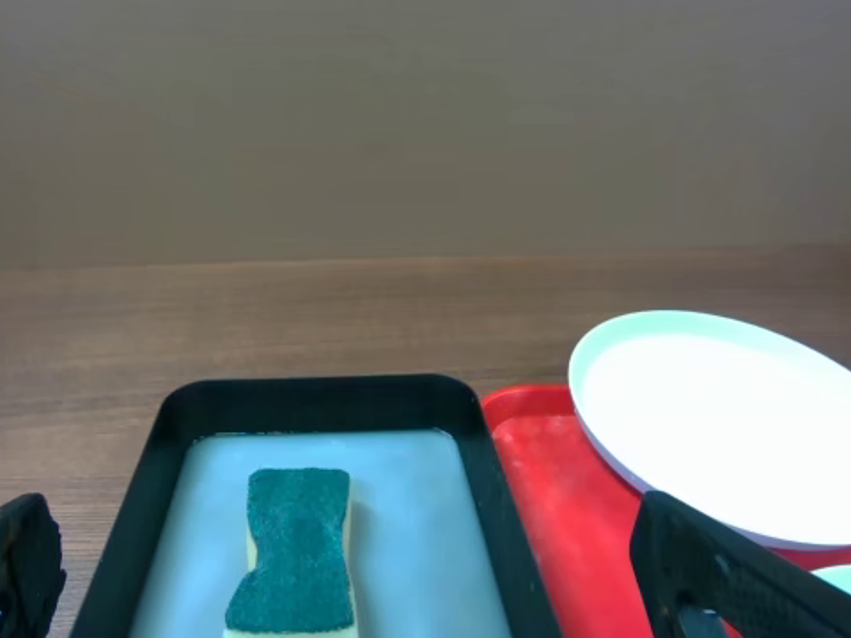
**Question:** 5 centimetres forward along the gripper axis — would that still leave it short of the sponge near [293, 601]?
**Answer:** Yes.

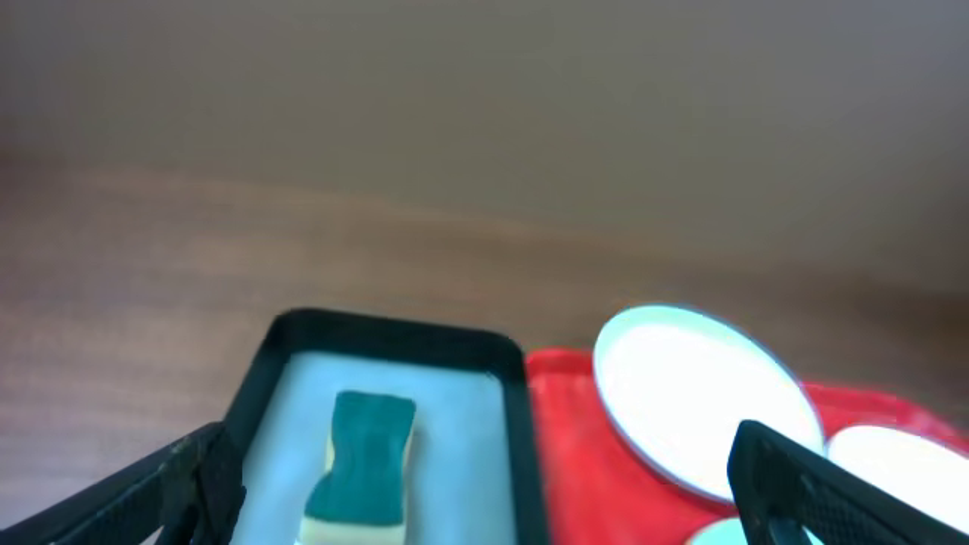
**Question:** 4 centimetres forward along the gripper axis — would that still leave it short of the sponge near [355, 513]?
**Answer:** Yes.

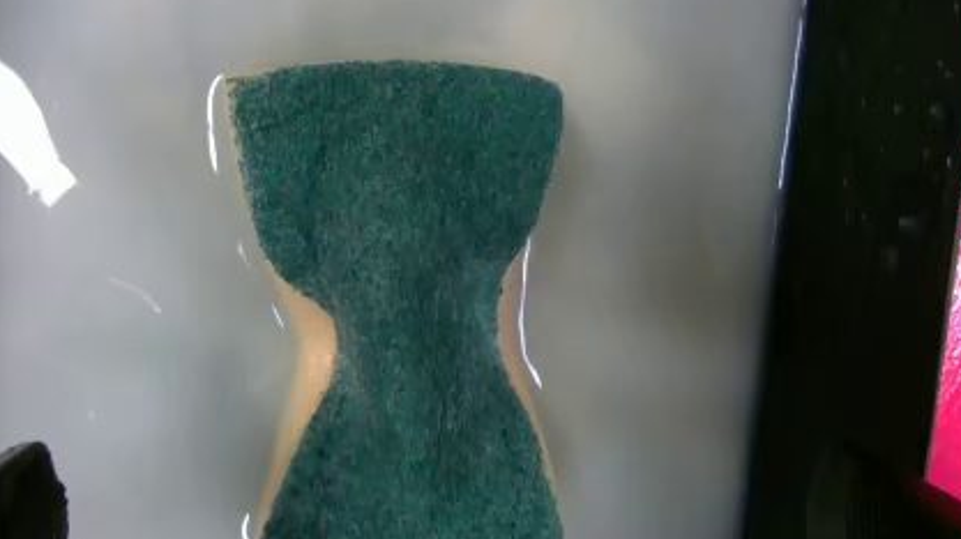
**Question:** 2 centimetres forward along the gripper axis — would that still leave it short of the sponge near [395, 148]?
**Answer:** Yes.

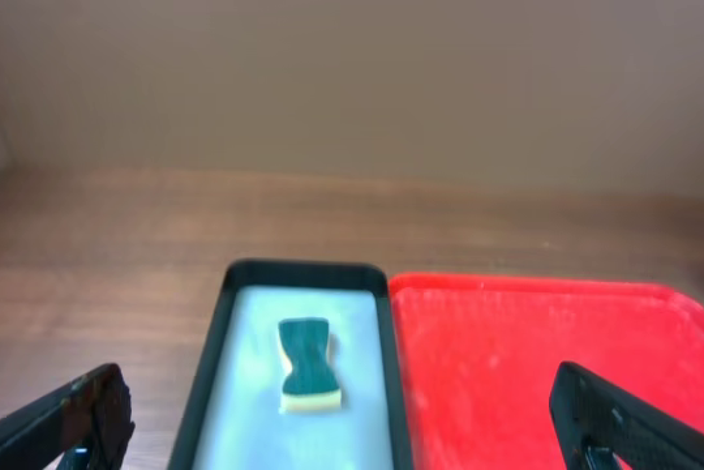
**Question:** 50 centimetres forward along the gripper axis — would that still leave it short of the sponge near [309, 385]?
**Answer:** No.

